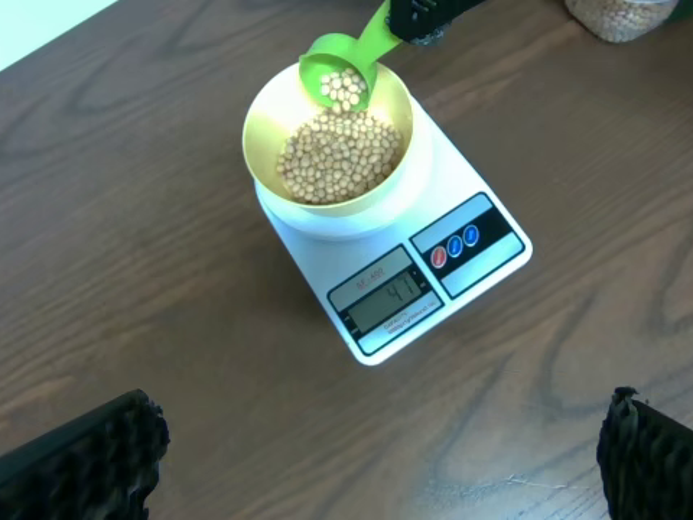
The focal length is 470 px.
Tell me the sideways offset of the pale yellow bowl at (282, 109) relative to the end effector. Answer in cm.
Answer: 7.7 cm left
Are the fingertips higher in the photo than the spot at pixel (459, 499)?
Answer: yes
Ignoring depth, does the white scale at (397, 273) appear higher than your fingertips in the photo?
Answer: yes
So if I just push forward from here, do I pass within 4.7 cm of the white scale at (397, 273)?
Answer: no
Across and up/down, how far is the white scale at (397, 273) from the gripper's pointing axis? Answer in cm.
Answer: 0.8 cm right, 8.7 cm down
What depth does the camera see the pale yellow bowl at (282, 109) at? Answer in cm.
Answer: 34.6 cm
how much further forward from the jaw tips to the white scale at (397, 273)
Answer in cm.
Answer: 23.2 cm
